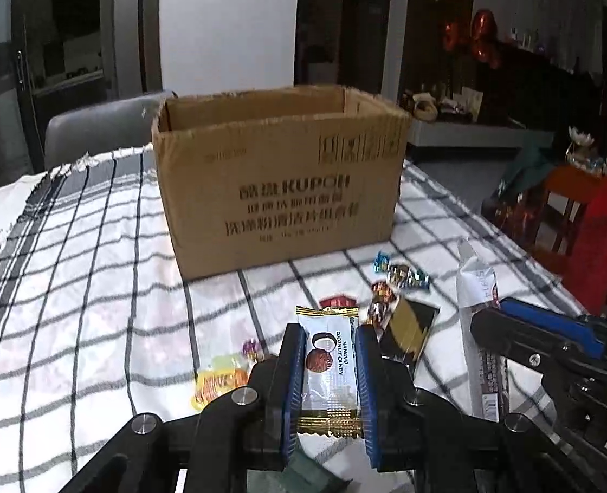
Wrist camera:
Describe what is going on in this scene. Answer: A gripper holds a small wrapped candy over a table covered with a checked cloth. More wrapped sweets and packets lie nearby, with an open cardboard carton behind them. A chair and the rest of a room can be seen in the background.
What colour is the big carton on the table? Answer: Brown
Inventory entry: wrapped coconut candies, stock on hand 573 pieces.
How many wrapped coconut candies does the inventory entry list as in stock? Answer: 573 pieces
Tell me how far into the scene the grey chair at pixel column 101, row 136 sits, measured from the camera. In m, please. Answer in a sentence. Answer: The grey chair at pixel column 101, row 136 lies at roughly 0.647 m from the camera.
How much distance separates the camera from the spot at pixel column 328, row 107? In m, please. Answer in a sentence. Answer: The camera sees the spot at pixel column 328, row 107 at a depth of 0.399 m.
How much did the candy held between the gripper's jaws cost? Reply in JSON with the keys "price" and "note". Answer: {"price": null, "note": "The photo can't show what the candy cost."}
